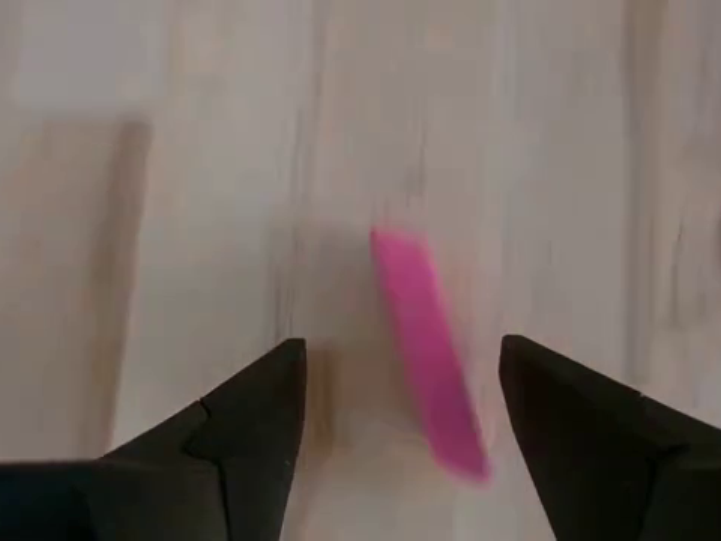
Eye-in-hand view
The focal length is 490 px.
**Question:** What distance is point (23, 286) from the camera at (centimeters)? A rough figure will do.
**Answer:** It's 13 centimeters away.

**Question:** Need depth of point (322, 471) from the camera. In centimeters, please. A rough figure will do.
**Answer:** Close to 12 centimeters.

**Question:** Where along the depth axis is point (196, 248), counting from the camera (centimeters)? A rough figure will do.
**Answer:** Somewhere near 13 centimeters.

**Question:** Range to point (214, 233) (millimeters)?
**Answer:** Somewhere near 128 millimeters.

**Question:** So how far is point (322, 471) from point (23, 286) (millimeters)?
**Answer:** roughly 94 millimeters

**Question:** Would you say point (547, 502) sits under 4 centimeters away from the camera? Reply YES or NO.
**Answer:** NO

